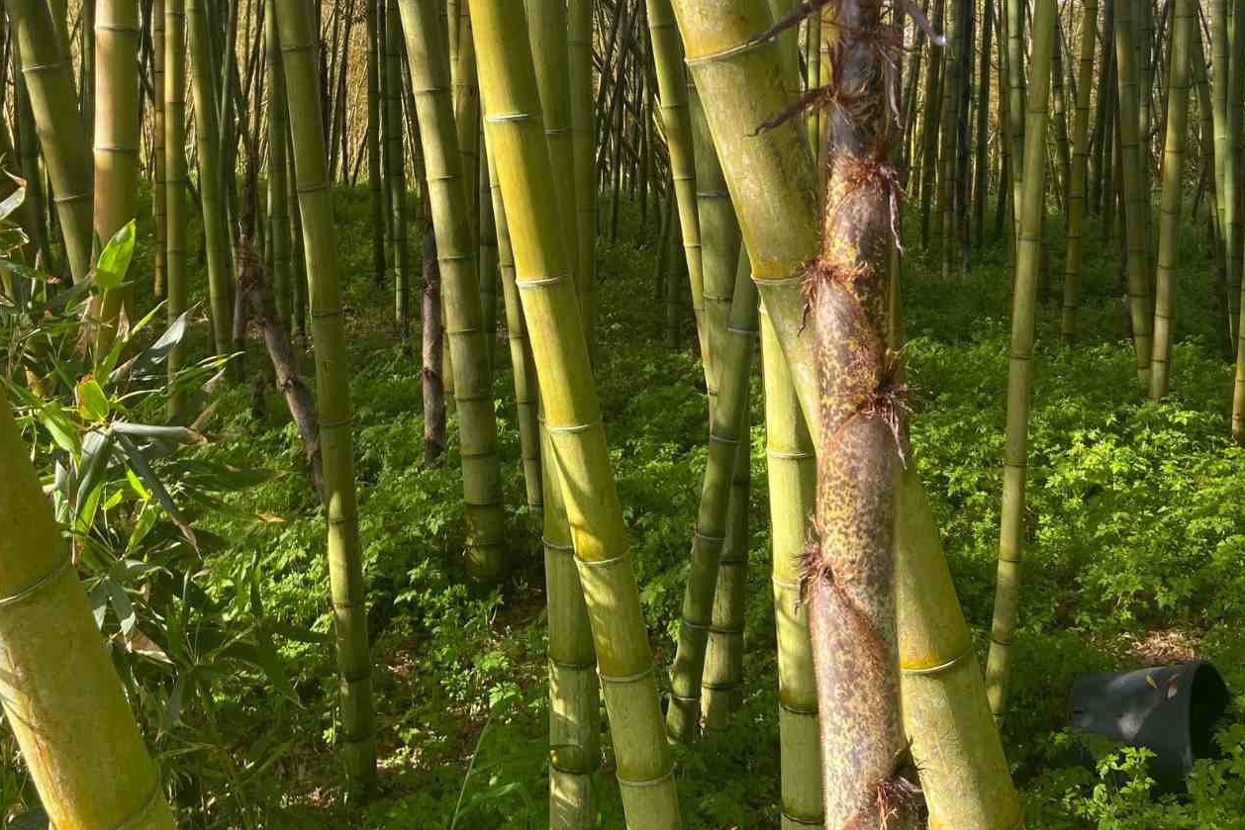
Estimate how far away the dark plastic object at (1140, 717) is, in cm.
272.7
